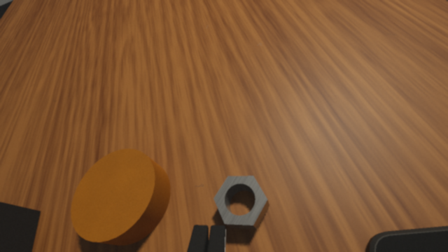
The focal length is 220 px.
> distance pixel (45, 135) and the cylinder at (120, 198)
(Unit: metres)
0.140 m
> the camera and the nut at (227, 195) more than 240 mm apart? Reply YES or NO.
NO
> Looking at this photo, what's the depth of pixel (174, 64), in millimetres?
218 mm
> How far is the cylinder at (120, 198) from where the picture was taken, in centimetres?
12.9 cm
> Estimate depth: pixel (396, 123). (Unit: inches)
5.2 in
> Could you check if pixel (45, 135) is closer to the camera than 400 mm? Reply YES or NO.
YES
